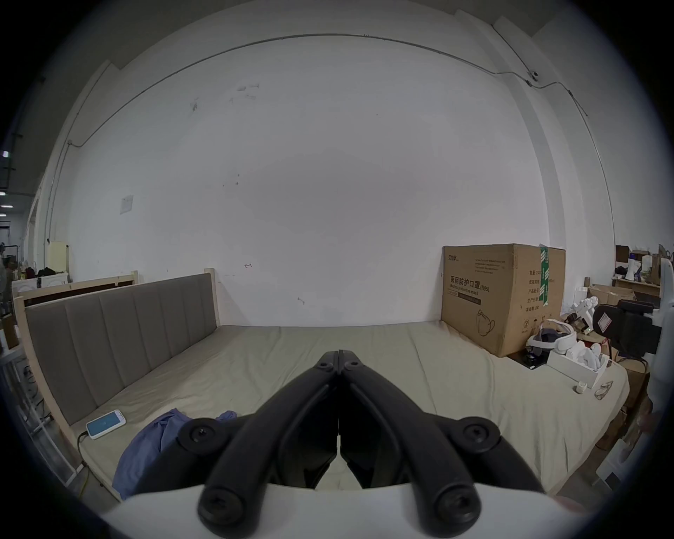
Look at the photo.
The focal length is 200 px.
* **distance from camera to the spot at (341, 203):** 45.9 inches
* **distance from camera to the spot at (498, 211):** 46.7 inches
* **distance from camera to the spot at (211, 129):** 42.9 inches
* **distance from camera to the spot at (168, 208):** 44.3 inches
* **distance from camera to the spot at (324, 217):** 46.0 inches
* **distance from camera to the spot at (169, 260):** 45.4 inches
